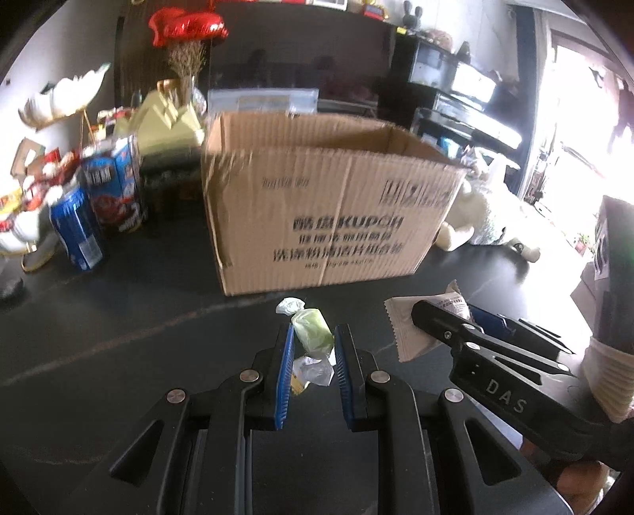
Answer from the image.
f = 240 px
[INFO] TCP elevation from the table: 8.5 cm
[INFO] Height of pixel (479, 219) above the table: 5.4 cm
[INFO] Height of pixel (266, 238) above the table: 7.5 cm
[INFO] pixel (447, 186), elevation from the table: 13.2 cm
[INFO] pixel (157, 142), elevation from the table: 9.9 cm
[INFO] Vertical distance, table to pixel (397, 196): 11.6 cm
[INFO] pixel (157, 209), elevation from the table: 2.0 cm
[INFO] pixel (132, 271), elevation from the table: 0.0 cm
